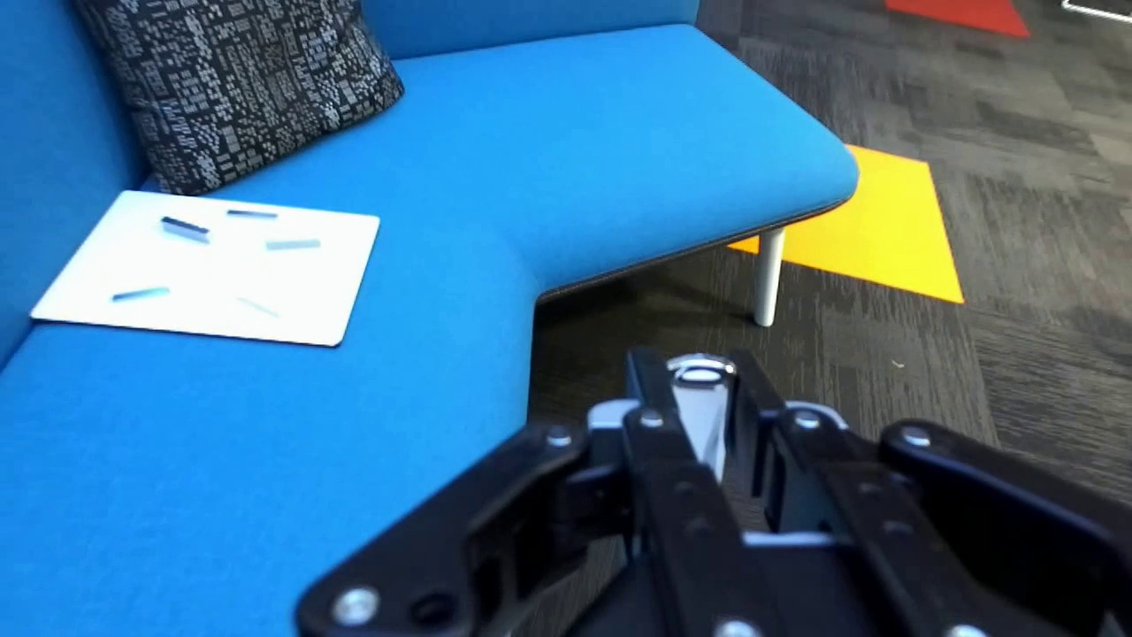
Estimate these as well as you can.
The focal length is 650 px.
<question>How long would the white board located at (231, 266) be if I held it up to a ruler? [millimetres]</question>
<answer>289</answer>
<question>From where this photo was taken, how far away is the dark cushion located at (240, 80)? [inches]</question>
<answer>29.7</answer>
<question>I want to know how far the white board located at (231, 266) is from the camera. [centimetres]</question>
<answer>69.3</answer>
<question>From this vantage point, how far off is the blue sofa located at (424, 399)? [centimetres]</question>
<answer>63.9</answer>
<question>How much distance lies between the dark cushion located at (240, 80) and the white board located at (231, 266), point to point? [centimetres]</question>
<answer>23.0</answer>
